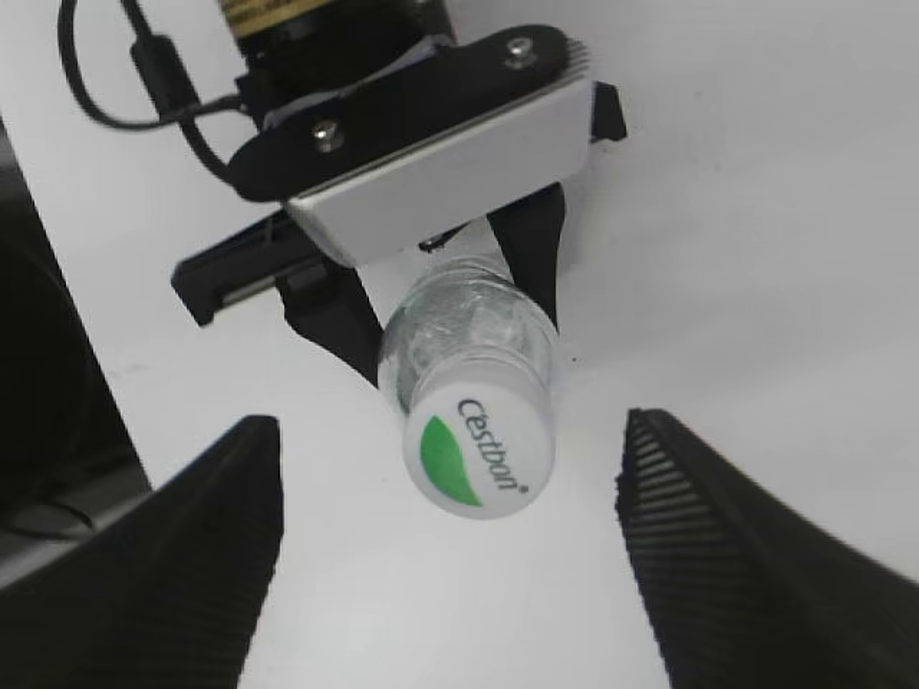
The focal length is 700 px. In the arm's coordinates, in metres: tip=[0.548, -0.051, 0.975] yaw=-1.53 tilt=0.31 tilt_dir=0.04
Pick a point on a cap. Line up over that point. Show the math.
Cap: at (481, 454)
Where the gripper would land: (454, 437)
Error right in the image ≈ 0.005 m
Error up in the image ≈ -0.003 m
Image right, in the arm's axes = (cos(yaw), sin(yaw)) = (cos(-1.53), sin(-1.53)) = (0.041, -0.999)
Image up, in the arm's axes = (-sin(yaw), cos(yaw)) = (0.999, 0.041)
Move = error right · image right + error up · image up = 0.005 · (0.041, -0.999) + (-0.003) · (0.999, 0.041) = (-0.003, -0.005) m
Goal = tip + move = (0.548, -0.051) + (-0.003, -0.005) = (0.545, -0.056) m
Length of the move = √((-0.003)² + (-0.005)²) = 0.006 m
Lined up to begin with (within 0.02 m)? 0.006 < 0.02, so yes
